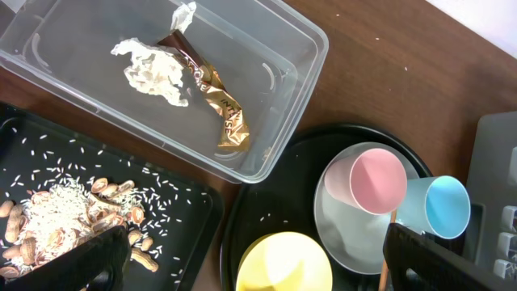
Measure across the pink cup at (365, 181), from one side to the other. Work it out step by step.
Physical size ~ 7.5 cm
Edges: (356, 207), (379, 149)
Size in the image = sqrt((379 - 356)**2 + (207 - 149)**2) = 62 px
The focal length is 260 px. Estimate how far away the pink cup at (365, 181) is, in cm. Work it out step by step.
Depth = focal length * physical size / size in the image = 260 * 7.5 / 62 = 31.5 cm
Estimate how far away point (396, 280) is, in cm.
8.9
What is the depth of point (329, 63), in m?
0.411
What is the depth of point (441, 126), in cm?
45.9
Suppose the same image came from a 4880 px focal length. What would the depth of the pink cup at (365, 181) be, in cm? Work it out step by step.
Depth = focal length * physical size / size in the image = 4880 * 7.5 / 62 = 590.3 cm
